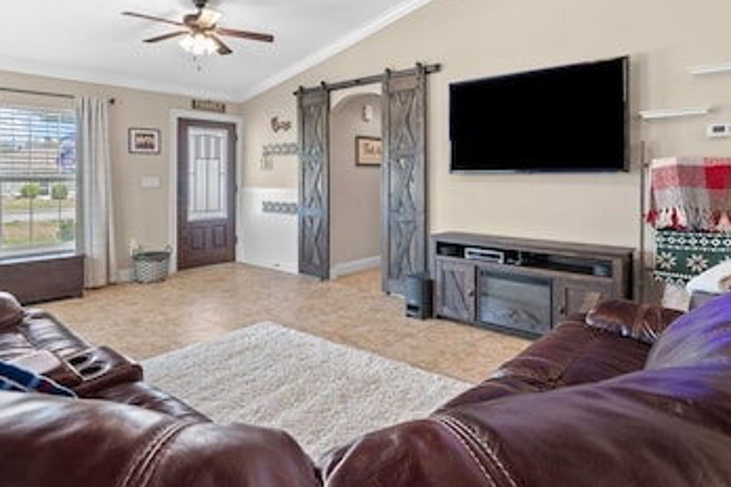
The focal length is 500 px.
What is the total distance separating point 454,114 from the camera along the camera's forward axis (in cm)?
449

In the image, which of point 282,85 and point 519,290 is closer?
point 519,290

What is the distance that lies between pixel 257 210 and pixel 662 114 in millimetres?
4883

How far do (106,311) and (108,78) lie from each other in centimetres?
269

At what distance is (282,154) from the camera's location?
6.45 metres

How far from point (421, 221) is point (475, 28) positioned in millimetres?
1887

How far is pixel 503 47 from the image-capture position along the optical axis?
420 cm

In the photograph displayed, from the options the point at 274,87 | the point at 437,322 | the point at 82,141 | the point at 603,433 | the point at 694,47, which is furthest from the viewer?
the point at 274,87

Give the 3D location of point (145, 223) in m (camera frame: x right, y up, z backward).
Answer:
(-2.71, 0.29, -6.05)

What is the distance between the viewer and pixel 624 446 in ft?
1.75

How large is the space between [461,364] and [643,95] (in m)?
2.35

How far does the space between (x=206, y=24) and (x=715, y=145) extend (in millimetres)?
3849

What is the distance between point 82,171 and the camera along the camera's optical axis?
17.7ft

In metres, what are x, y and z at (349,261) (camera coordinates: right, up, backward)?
(-0.22, -0.16, -6.37)

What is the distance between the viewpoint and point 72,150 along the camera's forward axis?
535 centimetres

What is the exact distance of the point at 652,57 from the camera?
353 cm

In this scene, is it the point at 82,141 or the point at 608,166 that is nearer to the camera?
the point at 608,166

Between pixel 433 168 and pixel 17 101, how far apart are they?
436 centimetres

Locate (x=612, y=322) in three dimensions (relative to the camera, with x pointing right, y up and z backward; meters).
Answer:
(1.11, -0.33, -2.40)

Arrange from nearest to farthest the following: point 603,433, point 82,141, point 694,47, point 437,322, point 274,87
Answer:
point 603,433 → point 694,47 → point 437,322 → point 82,141 → point 274,87

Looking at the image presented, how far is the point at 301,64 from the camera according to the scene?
19.3 ft

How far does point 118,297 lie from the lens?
204 inches

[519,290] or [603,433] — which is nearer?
[603,433]
